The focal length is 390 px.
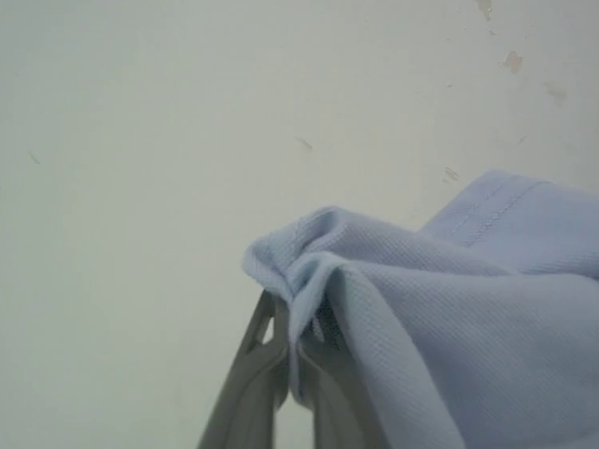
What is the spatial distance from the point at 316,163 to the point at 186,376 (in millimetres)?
213

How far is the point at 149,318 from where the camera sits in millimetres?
326

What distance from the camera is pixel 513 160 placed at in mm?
362

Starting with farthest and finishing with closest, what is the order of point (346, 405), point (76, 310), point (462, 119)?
1. point (462, 119)
2. point (76, 310)
3. point (346, 405)

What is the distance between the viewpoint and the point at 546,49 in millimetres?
358

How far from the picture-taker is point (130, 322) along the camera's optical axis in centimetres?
32.4

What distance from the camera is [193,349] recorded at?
1.083ft

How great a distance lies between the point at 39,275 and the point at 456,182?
36.2cm

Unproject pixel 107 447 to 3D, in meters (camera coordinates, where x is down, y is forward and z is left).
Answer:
(0.192, 0.330, 0.166)

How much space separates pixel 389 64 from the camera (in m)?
0.35

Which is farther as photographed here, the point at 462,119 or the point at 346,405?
the point at 462,119

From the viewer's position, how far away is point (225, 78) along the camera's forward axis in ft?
1.10

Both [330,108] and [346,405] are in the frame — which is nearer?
[346,405]

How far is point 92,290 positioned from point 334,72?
0.894 ft

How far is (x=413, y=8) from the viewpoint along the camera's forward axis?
13.68 inches

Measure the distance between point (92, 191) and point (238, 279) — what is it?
138 mm

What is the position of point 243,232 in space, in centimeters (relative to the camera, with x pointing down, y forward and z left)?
(0.7, 33.3, 4.8)

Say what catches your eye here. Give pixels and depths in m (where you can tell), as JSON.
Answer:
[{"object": "garment", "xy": [553, 343]}, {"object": "pale wall", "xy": [37, 159], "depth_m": 0.319}]
